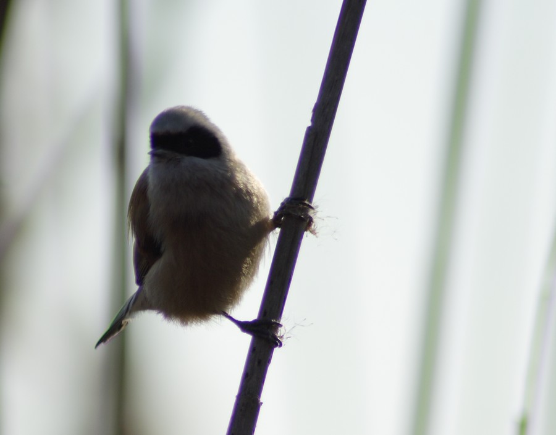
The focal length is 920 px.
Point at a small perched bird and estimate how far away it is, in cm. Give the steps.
Location: (193, 223)
Edge pixels: (184, 323), (202, 113)
Span in pixels = √((202 − 184)² + (323 − 113)²) = 211 px
Real span ≈ 7.0 cm
Distance = focal length × real span ÷ span in pixels = 920 × 7.0 ÷ 211 = 30.5 cm
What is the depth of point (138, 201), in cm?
32.7
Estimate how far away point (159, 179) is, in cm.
30.9
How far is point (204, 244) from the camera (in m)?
0.299
